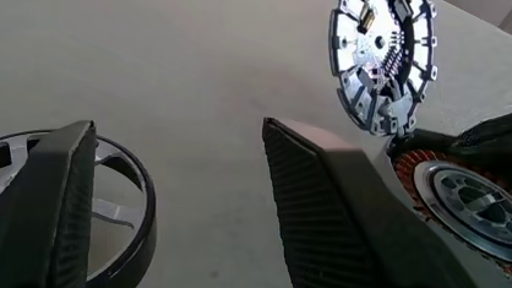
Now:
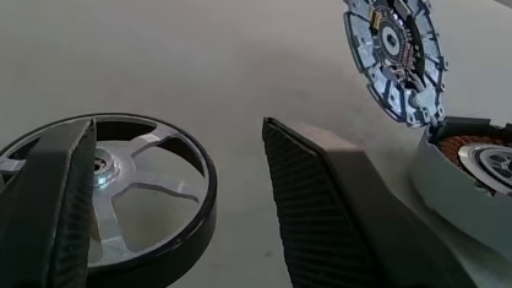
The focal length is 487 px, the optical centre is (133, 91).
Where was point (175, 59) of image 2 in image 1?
[127, 69]
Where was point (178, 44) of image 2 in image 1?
[130, 53]
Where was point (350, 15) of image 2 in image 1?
moved
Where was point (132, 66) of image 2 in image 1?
[81, 78]
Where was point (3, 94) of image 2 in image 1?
out of view
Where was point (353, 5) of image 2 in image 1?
moved
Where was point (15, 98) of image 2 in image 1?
out of view
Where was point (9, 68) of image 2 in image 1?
out of view
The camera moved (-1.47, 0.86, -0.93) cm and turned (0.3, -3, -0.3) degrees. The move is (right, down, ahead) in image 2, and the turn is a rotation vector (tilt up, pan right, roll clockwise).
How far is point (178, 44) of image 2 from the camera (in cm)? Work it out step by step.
In image 1: (130, 53)
Lens distortion: small
With the camera's turn undone = (130, 53) rotated by (-0.3, 3, 0.3) degrees = (156, 56)
Shift in x = 156 - 178 = -22 px
Pixels from centre = 156 - 133 = 23 px
Depth = (focal length * move right - pixels from centre * move ahead) / shift = (487 * (-1.47) - 23 * (-0.93)) / (-22) = (-715.89 - (-21.39)) / (-22) = -694.5 / (-22) = 31.6 cm
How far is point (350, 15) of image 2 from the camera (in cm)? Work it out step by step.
In image 1: it moved, so can't triangulate
Estimated depth ~ 25.0 cm
